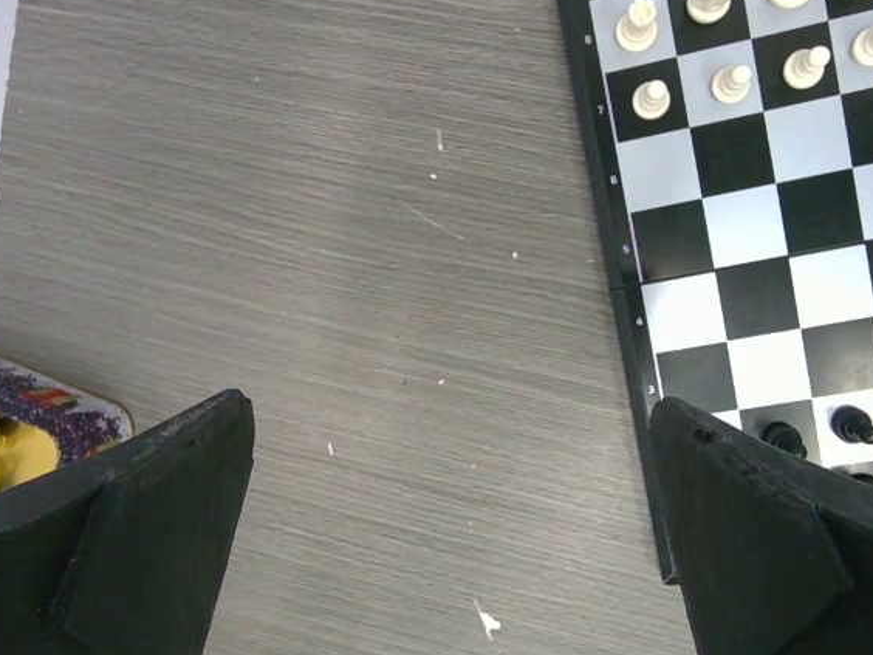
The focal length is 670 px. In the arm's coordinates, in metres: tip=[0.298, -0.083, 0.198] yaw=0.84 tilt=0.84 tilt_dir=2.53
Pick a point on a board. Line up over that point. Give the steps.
Board: at (859, 226)
Where the gripper would land: (503, 349)
Offset right in the picture: about 0.155 m
Offset up in the picture: about 0.055 m
Picture right, in the arm's axes = (cos(yaw), sin(yaw)) = (cos(0.84), sin(0.84)) = (0.667, 0.745)
Picture up, in the arm's axes = (-sin(yaw), cos(yaw)) = (-0.745, 0.667)
Move = offset right * picture right + offset up * picture up = 0.155 * (0.667, 0.745) + 0.055 * (-0.745, 0.667) = (0.062, 0.152) m
New position = tip + move = (0.298, -0.083) + (0.062, 0.152) = (0.360, 0.069) m
Distance to move = sqrt(0.062^2 + 0.152^2) = 0.164 m
Lined up already (within 0.02 m)? 0.164 >= 0.02, so no
